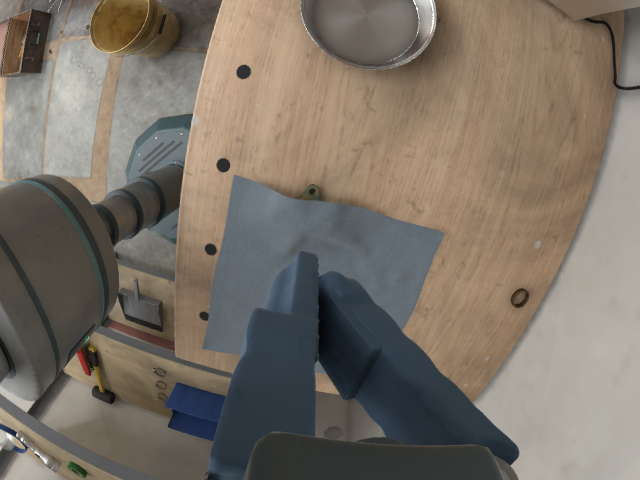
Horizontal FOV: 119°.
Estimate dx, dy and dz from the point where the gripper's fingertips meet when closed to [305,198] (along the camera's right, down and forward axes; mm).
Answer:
(-13, -72, 223)

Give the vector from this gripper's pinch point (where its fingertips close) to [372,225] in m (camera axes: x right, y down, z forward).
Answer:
(0.072, -0.040, 0.247)

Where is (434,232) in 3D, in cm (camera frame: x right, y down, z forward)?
(15.6, -1.0, 40.1)

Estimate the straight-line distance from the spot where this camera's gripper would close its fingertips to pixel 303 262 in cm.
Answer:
2.2

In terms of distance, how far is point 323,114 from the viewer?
34.7 centimetres

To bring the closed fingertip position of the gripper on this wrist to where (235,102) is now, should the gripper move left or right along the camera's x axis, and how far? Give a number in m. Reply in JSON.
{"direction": "left", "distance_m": 0.098}

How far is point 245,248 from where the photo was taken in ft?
1.35

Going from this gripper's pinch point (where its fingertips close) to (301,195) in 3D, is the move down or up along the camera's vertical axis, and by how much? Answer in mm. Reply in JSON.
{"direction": "up", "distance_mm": 76}

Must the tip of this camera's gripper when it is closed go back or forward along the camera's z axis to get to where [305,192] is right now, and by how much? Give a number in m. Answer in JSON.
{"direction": "forward", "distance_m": 0.227}

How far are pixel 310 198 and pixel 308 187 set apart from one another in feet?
0.04

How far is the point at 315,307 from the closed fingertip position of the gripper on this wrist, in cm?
4.7

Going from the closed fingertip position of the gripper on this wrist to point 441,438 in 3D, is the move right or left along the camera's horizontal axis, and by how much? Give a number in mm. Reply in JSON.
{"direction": "right", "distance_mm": 39}

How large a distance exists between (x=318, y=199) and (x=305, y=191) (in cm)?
1.9

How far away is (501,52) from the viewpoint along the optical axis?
30.6 cm

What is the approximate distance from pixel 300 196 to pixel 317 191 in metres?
0.02

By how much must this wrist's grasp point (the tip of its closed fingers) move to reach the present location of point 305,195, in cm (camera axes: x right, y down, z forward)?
(-1.3, -7.6, 22.8)

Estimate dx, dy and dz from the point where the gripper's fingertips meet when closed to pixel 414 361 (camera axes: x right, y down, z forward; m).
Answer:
(0.035, 0.018, -0.059)

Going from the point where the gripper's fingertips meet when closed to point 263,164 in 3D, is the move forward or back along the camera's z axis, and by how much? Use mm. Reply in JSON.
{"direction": "forward", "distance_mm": 220}

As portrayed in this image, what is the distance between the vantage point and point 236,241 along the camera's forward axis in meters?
0.41

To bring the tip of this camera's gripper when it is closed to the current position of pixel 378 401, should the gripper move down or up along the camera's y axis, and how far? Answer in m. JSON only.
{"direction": "down", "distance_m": 0.034}
